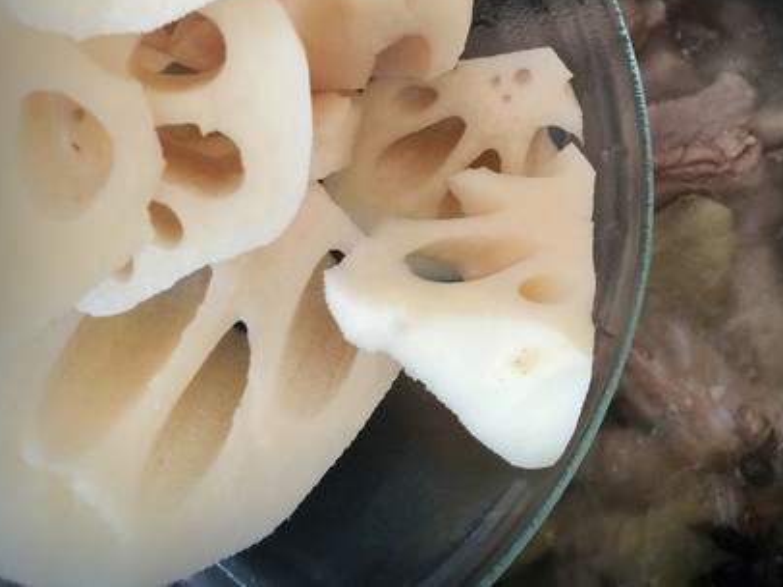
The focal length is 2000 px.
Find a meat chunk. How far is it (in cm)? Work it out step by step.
Position in the image: (704, 138)
Edge pixels: (656, 192), (751, 85)
Size in the image = √((751 - 656)² + (192 - 85)²) = 143 px
Actual size ≈ 3.5 cm
Depth = focal length × actual size / size in the image = 2000 × 3.5 / 143 = 49.0 cm
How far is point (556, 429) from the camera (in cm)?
35.4
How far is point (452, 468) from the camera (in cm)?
38.2
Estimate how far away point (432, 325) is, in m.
0.342
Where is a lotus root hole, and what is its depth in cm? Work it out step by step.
Position in the image: (112, 365)
Edge pixels: (41, 447), (203, 269)
Size in the image = √((203 - 41)² + (447 - 269)²) = 241 px
Actual size ≈ 4.1 cm
Depth = focal length × actual size / size in the image = 2000 × 4.1 / 241 = 34.0 cm
